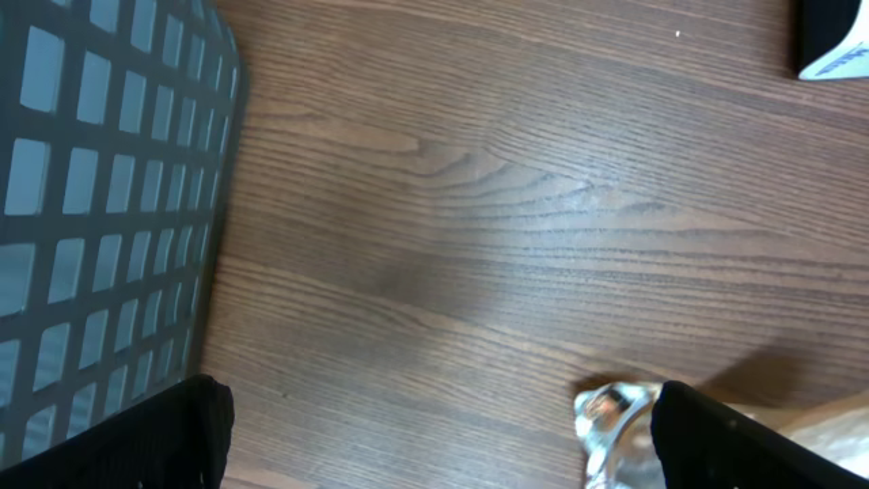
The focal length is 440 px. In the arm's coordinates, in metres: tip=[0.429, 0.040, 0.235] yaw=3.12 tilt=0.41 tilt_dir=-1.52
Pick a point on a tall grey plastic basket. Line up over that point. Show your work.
Tall grey plastic basket: pixel (125, 79)
Where the gripper would land: (443, 275)
Gap right in the image: about -0.139 m
Gap up in the image: about 0.100 m
Image right, in the arm's axes = (cos(yaw), sin(yaw)) = (cos(3.12), sin(3.12)) = (-1.000, 0.022)
Image up, in the arm's axes = (-sin(yaw), cos(yaw)) = (-0.022, -1.000)
Move = gap right * image right + gap up * image up = -0.139 * (-1.000, 0.022) + 0.100 * (-0.022, -1.000) = (0.137, -0.103) m
New position = tip + move = (0.429, 0.040) + (0.137, -0.103) = (0.566, -0.063) m
Distance to move = sqrt(0.137^2 + (-0.103)^2) = 0.171 m
Lined up before the move (within 0.02 m)? 0.171 >= 0.02, so no
